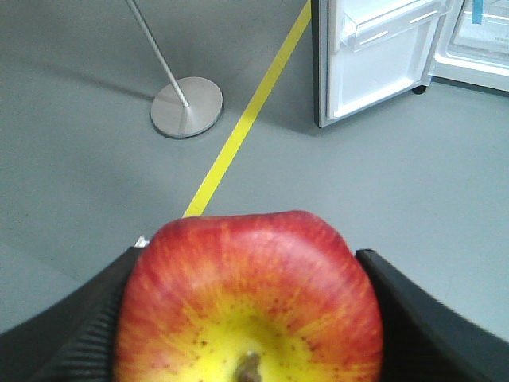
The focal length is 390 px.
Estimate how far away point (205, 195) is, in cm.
130.3
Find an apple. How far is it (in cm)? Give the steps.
Location: (248, 298)
Edges: (123, 296), (374, 296)
Size in the image = 374 − 123 = 251 px
Physical size ≈ 6.1 cm
Depth = focal length × physical size ÷ size in the image = 390 × 6.1 ÷ 251 = 9.5 cm
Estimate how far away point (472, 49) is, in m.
1.270
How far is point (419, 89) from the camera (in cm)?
135.9
